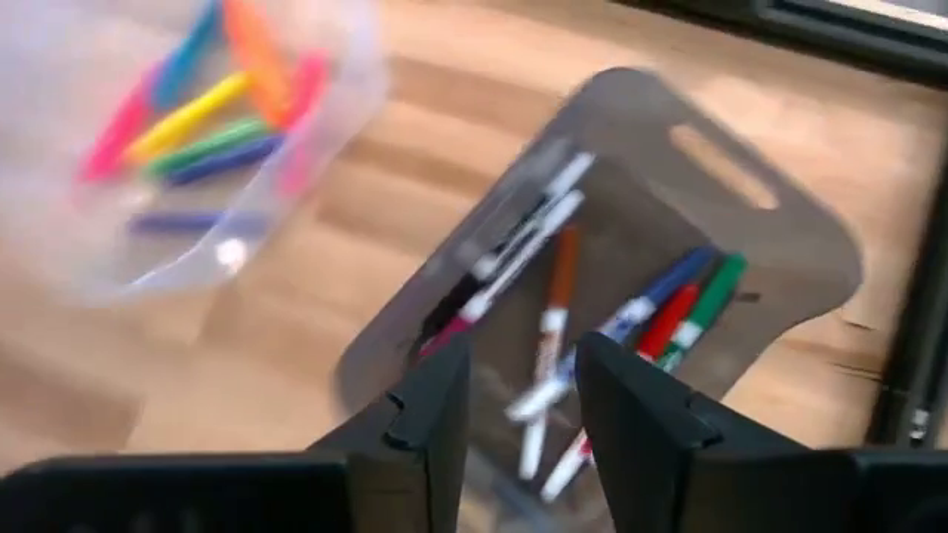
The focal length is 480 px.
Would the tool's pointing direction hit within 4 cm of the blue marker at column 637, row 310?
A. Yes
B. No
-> B. No
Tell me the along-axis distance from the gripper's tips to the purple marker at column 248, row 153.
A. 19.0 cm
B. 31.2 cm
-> A. 19.0 cm
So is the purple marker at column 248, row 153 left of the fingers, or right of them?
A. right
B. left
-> B. left
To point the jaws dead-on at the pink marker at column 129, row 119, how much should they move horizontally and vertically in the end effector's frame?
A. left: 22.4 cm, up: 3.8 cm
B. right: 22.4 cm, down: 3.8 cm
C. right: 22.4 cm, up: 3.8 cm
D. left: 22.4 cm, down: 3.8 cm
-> A. left: 22.4 cm, up: 3.8 cm
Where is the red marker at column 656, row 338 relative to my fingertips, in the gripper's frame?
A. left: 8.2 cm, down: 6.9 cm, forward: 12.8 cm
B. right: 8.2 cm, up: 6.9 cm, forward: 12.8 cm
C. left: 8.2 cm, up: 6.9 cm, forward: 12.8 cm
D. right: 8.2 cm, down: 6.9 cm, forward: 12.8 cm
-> D. right: 8.2 cm, down: 6.9 cm, forward: 12.8 cm
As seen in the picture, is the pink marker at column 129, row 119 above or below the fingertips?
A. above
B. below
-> A. above
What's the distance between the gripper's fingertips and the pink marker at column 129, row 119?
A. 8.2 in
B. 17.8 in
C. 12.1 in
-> C. 12.1 in
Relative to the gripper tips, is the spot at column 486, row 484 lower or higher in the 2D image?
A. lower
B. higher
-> A. lower
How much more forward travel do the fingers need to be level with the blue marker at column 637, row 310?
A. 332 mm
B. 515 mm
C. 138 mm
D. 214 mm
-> C. 138 mm
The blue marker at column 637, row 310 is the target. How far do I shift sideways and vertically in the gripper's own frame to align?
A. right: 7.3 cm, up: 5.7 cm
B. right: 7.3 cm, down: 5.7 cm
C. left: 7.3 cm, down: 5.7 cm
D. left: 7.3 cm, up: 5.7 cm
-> B. right: 7.3 cm, down: 5.7 cm
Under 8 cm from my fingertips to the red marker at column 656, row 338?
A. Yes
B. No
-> B. No
